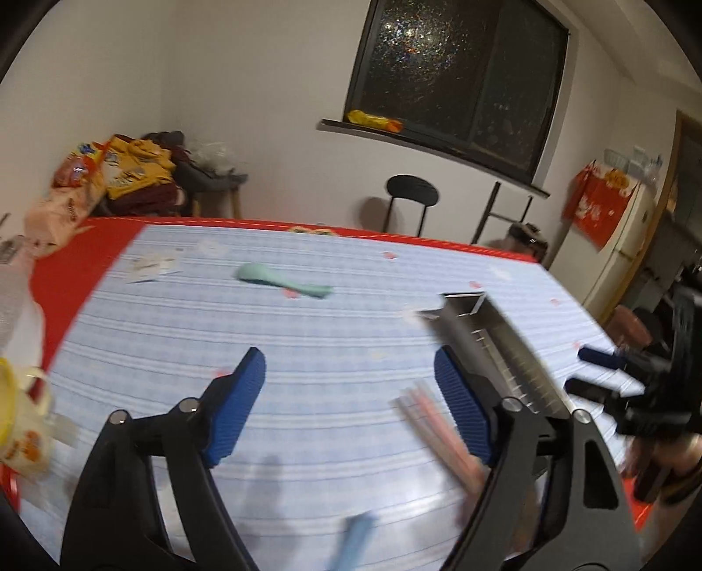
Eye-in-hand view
Between the spot at (525, 232) and the spot at (236, 391), the one lying at greater depth is the spot at (525, 232).
The camera depth at the spot at (571, 229) is 147.4 centimetres.
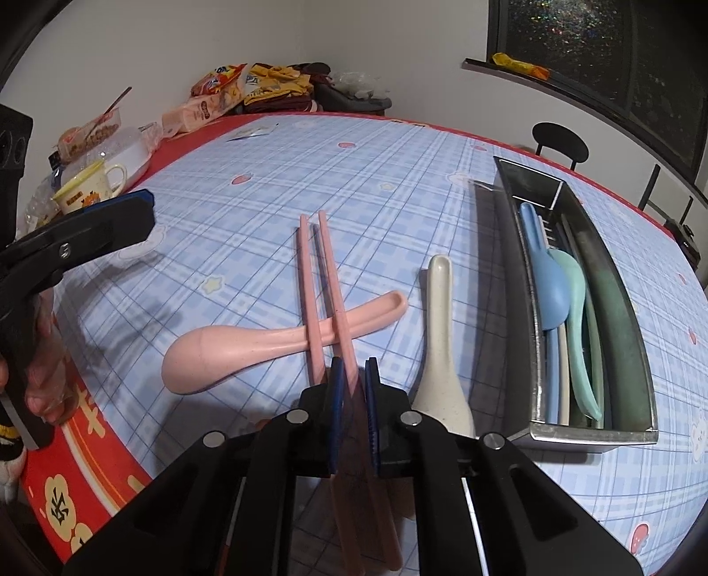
Between the spot at (328, 237) and the spot at (216, 356), the one lying at greater depth is the spot at (328, 237).
The camera depth at the spot at (488, 422) is 11.3 centimetres.
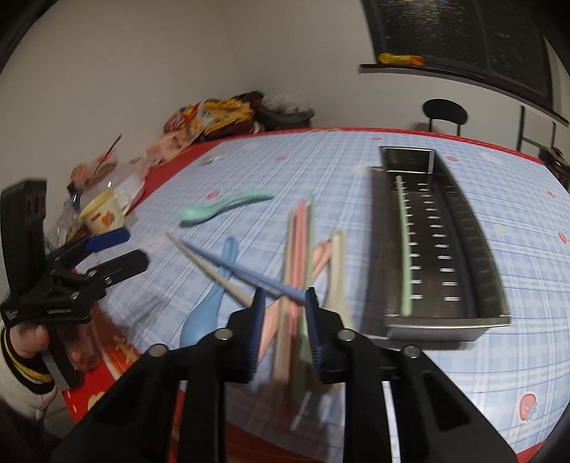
Between the spot at (459, 227) and the spot at (244, 376), the one lying at greater depth is the spot at (459, 227).
The camera depth at the spot at (441, 283) is 15.4 centimetres.
